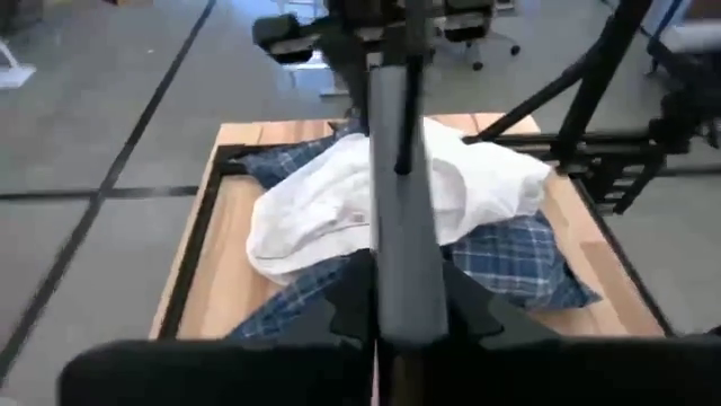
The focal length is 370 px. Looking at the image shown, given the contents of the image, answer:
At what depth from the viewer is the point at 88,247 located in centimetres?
168.0

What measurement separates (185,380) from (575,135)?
866 millimetres

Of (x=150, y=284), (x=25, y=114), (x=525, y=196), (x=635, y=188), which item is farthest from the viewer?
(x=25, y=114)

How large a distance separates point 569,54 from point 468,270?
9.815 feet

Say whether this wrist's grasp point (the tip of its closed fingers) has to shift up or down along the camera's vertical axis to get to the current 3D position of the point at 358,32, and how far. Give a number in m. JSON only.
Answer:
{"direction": "up", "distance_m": 0.159}

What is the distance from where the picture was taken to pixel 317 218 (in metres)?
0.576

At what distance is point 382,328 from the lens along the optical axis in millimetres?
71

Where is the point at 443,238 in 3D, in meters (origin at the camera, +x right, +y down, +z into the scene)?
(0.112, 0.045, 0.511)

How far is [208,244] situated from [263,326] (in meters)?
0.222

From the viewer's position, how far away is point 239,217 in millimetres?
707

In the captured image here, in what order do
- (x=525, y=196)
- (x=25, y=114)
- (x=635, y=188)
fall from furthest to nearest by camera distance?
(x=25, y=114) > (x=635, y=188) > (x=525, y=196)

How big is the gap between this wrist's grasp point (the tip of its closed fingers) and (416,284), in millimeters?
35

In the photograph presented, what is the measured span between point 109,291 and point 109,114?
1442 mm

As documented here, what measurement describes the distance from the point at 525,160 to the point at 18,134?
298.1cm

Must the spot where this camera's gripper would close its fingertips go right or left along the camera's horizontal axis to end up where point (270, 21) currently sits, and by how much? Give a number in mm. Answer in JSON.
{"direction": "left", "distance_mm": 85}

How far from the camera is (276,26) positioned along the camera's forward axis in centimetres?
29.0

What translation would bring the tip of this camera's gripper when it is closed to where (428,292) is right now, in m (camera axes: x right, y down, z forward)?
(0.003, -0.002, -0.036)

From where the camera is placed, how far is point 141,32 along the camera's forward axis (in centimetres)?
323.4

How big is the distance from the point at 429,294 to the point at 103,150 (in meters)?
2.632

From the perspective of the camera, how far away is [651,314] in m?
0.562

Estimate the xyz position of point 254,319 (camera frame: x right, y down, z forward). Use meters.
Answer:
(-0.160, 0.166, 0.534)

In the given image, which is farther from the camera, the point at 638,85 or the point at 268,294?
the point at 638,85

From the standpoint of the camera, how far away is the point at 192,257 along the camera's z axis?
640mm

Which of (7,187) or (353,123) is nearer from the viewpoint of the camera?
(353,123)

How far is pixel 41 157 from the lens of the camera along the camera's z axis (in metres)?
2.113

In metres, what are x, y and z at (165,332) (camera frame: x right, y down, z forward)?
(-0.301, 0.191, 0.550)
